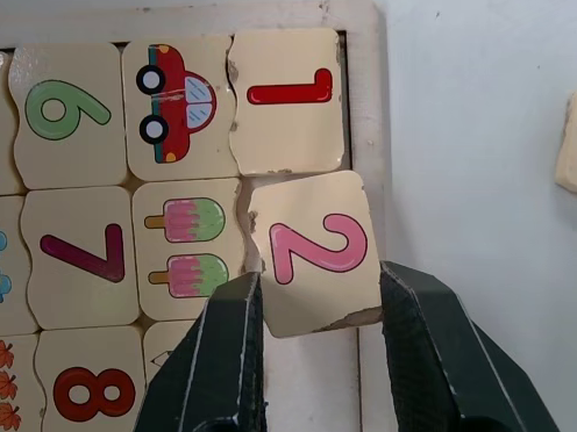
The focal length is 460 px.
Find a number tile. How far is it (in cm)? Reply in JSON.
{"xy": [310, 224], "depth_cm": 10.2}
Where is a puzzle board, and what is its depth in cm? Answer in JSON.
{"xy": [86, 251], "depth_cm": 11.8}
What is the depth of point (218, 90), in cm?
11.5
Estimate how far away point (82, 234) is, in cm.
11.7
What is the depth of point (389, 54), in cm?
11.8
